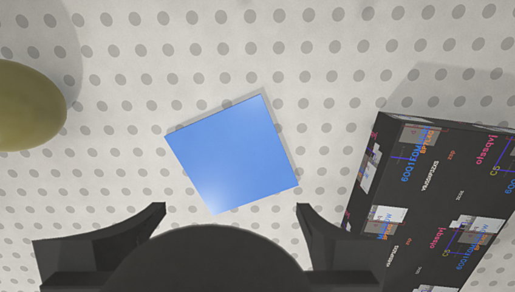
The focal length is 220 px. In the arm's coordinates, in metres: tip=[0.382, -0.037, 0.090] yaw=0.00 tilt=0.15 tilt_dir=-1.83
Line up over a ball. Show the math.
Ball: at (28, 107)
Spot straight below the gripper: (243, 147)
Gap right in the image ≈ -0.141 m
Gap up in the image ≈ 0.041 m
Image right, in the arm's axes = (cos(yaw), sin(yaw)) = (cos(0.00), sin(0.00)) = (1.000, 0.000)
Image up, in the arm's axes = (-sin(yaw), cos(yaw)) = (0.000, 1.000)
Move = gap right × image right + gap up × image up = -0.141 × (1.000, 0.000) + 0.041 × (0.000, 1.000) = (-0.141, 0.041) m
New position = tip + move = (0.382, -0.037) + (-0.141, 0.041) = (0.241, 0.004) m
Length of the move = √((-0.141)² + 0.041²) = 0.147 m
Lined up already (within 0.02 m)? 0.147 ≥ 0.02, so no
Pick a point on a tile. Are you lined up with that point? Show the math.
Tile: at (234, 156)
Spot straight below the gripper: (243, 147)
Gap right in the image ≈ -0.009 m
Gap up in the image ≈ -0.009 m
Image right, in the arm's axes = (cos(yaw), sin(yaw)) = (cos(0.00), sin(0.00)) = (1.000, 0.000)
Image up, in the arm's axes = (-sin(yaw), cos(yaw)) = (0.000, 1.000)
Move = gap right × image right + gap up × image up = -0.009 × (1.000, 0.000) + (-0.009) × (0.000, 1.000) = (-0.009, -0.009) m
New position = tip + move = (0.382, -0.037) + (-0.009, -0.009) = (0.373, -0.046) m
Length of the move = √((-0.009)² + (-0.009)²) = 0.013 m
Lined up (within 0.02 m)? 0.013 < 0.02, so yes
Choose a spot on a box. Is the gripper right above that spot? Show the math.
Box: at (433, 197)
Spot straight below the gripper: (243, 147)
Gap right in the image ≈ 0.158 m
Gap up in the image ≈ -0.027 m
Image right, in the arm's axes = (cos(yaw), sin(yaw)) = (cos(0.00), sin(0.00)) = (1.000, 0.000)
Image up, in the arm's axes = (-sin(yaw), cos(yaw)) = (0.000, 1.000)
Move = gap right × image right + gap up × image up = 0.158 × (1.000, 0.000) + (-0.027) × (0.000, 1.000) = (0.158, -0.027) m
New position = tip + move = (0.382, -0.037) + (0.158, -0.027) = (0.540, -0.064) m
Length of the move = √(0.158² + (-0.027)²) = 0.160 m
Lined up (within 0.02 m)? 0.160 ≥ 0.02, so no
